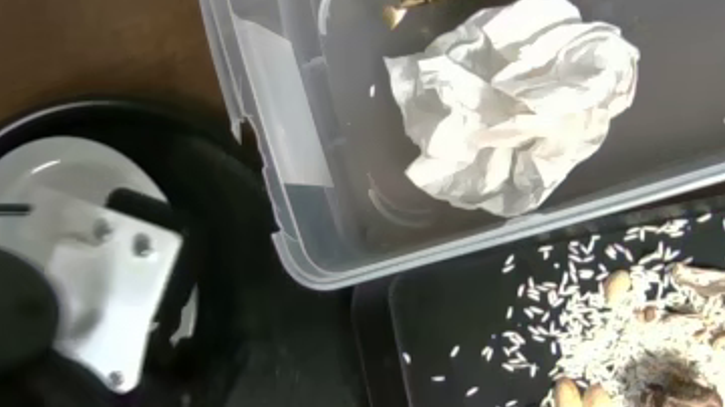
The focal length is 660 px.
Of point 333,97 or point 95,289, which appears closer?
point 95,289

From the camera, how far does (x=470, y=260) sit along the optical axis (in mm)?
351

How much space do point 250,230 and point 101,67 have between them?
0.150 metres

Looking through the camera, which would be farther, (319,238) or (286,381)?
(286,381)

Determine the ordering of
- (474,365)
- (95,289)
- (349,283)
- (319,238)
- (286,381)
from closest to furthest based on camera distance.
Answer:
(95,289) < (349,283) < (319,238) < (474,365) < (286,381)

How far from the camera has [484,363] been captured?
1.142ft

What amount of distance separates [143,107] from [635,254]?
0.282m

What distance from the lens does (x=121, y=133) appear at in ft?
1.331

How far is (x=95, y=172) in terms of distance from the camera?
15.96 inches

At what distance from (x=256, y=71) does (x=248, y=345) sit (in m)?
0.171

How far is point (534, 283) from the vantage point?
342 millimetres

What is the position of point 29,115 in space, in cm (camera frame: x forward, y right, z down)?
(40.6, -21.1, -5.5)

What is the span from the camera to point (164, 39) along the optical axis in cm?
40.7

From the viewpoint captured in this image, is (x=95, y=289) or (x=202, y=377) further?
(x=202, y=377)

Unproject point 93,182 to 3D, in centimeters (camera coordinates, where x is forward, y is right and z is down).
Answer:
(40.9, -17.1, -1.3)

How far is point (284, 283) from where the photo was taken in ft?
1.240

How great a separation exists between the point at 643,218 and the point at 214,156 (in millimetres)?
237

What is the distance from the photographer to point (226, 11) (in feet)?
0.938

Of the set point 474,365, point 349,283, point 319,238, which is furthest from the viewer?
point 474,365

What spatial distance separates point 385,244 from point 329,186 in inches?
1.79

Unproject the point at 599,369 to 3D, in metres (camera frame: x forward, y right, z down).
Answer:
(0.331, 0.119, 0.084)

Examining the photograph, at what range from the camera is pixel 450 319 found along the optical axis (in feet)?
1.160

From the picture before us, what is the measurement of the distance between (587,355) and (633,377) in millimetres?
24
